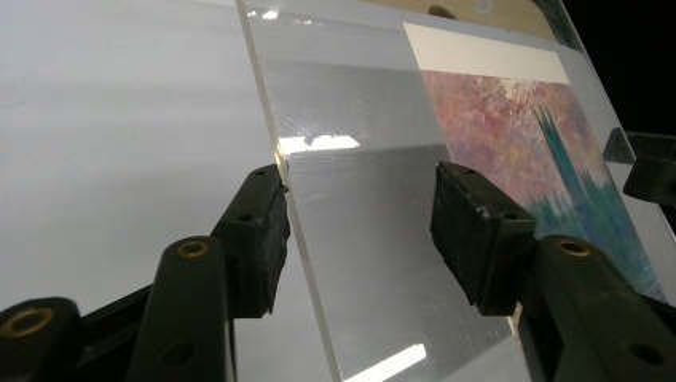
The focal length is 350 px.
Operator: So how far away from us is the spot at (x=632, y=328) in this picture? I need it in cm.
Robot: 5.3
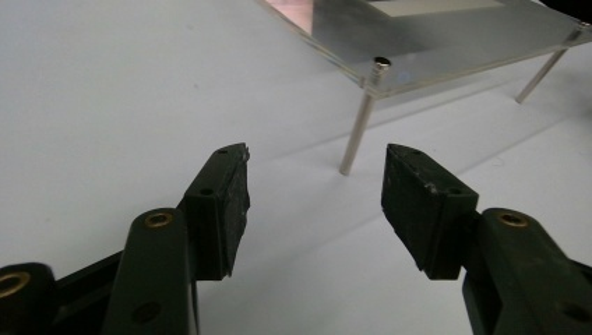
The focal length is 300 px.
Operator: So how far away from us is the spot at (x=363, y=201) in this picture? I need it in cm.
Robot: 17.2
